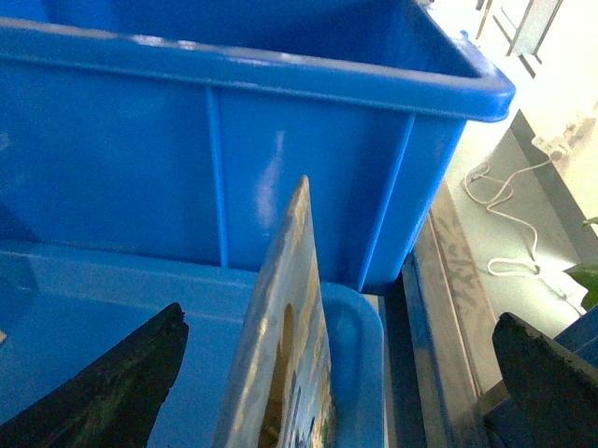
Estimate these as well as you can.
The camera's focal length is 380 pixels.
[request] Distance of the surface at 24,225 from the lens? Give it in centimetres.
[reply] 25.0 centimetres
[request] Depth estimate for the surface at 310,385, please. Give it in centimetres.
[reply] 14.2 centimetres
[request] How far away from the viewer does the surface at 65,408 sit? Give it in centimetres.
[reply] 6.3 centimetres
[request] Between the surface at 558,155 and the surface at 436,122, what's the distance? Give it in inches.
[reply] 62.9 inches
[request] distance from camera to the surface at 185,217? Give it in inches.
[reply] 8.9 inches
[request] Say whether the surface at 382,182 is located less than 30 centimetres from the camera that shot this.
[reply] Yes
